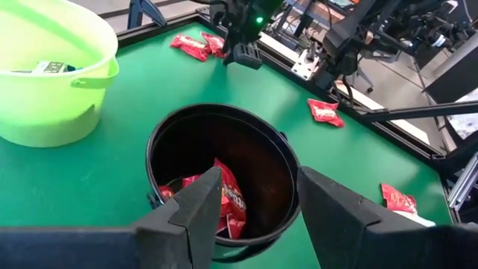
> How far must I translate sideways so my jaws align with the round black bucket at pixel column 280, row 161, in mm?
32 right
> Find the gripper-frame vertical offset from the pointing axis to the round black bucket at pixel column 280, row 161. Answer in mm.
58 down
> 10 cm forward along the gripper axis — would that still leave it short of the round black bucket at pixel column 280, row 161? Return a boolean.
true
